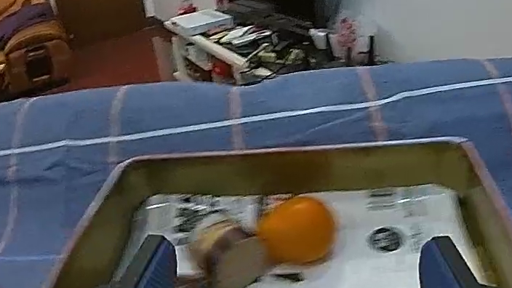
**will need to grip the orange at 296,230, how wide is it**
1.4 inches

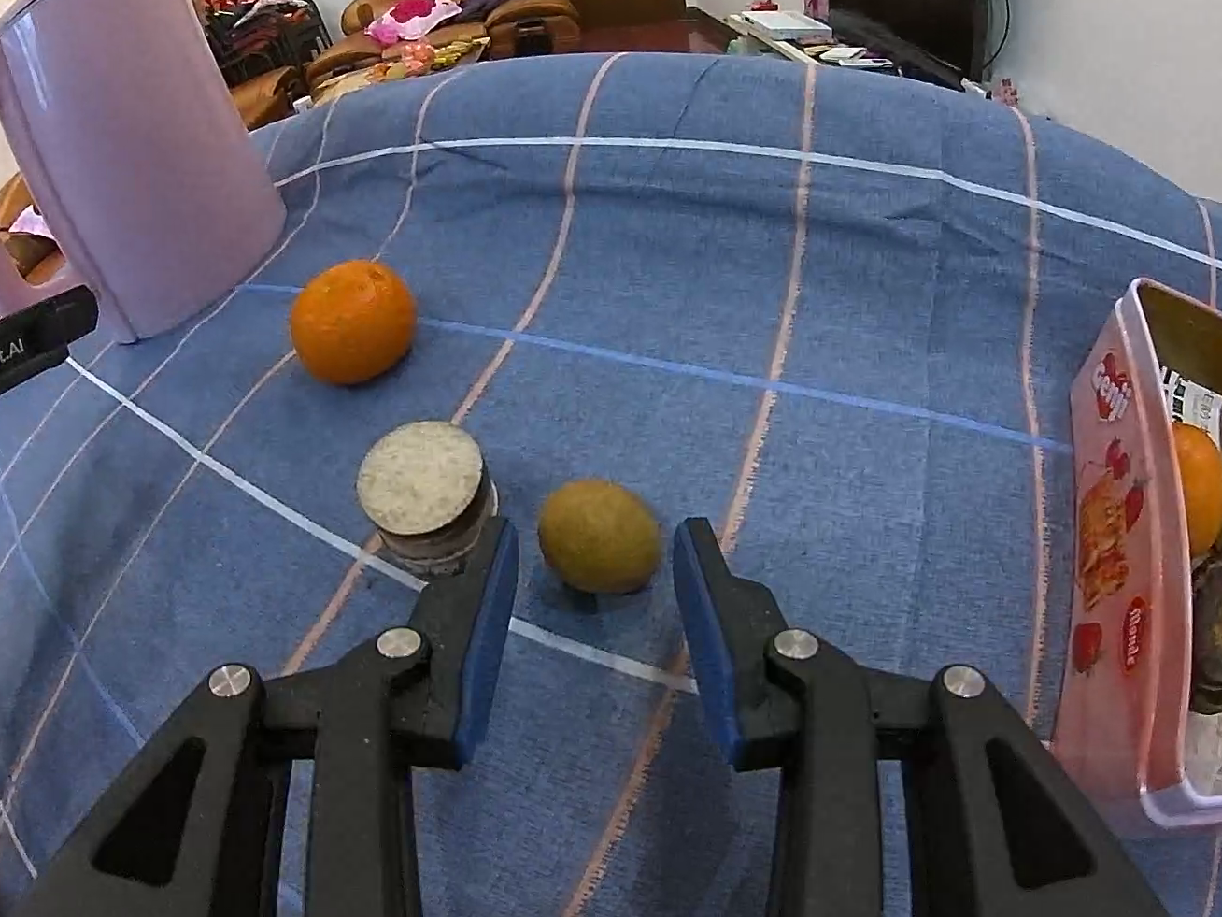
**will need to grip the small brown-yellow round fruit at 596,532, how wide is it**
1.0 inches

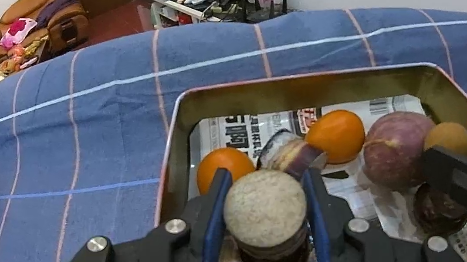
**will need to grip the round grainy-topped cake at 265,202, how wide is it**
1.2 inches

